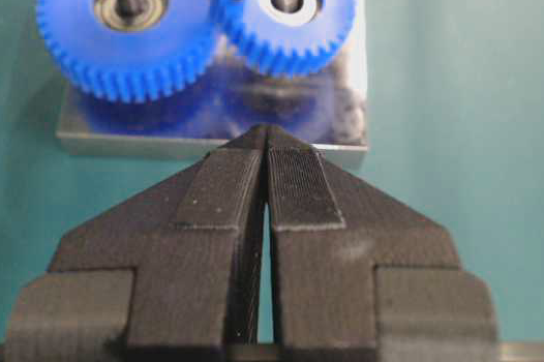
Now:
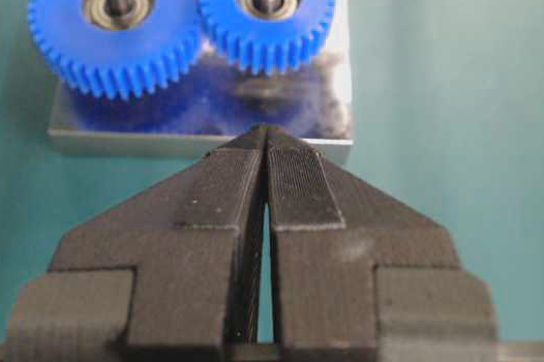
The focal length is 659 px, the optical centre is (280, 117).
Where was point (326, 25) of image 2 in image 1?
[344, 26]
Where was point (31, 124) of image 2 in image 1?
[39, 125]
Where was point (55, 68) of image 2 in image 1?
[65, 70]
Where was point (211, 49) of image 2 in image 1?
[226, 50]
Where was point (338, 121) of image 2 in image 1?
[354, 126]
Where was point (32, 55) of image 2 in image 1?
[40, 53]
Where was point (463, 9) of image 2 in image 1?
[482, 9]
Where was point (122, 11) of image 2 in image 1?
[134, 12]
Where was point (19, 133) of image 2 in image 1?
[26, 134]
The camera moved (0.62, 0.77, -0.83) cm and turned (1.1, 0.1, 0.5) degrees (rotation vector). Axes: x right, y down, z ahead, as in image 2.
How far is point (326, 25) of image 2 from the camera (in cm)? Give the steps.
Match in image 1: (344, 26)
Lens distortion: small
Corrected for the turn = (344, 26) rotated by (-1.1, -0.1, -0.5) degrees = (342, 38)
Parallax in x = 342 − 326 = 16 px
Pixels from centre = 342 − 280 = 62 px
Depth = (focal length × move right − pixels from centre × move ahead) / parallax = (659 × 0.62 − 62 × (-0.83)) / 16 = (408.58 − (-51.46)) / 16 = 460.04 / 16 = 28.8 cm
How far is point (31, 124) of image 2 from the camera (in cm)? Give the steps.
Match in image 1: (39, 125)
Lens distortion: small
Corrected for the turn = (39, 125) rotated by (-1.1, -0.1, -0.5) degrees = (38, 140)
Parallax in y = 140 − 124 = 16 px
Pixels from centre = 140 − 117 = 23 px
Depth = (focal length × move down − pixels from centre × move ahead) / parallax = (659 × 0.77 − 23 × (-0.83)) / 16 = (507.43 − (-19.09)) / 16 = 526.52 / 16 = 32.9 cm
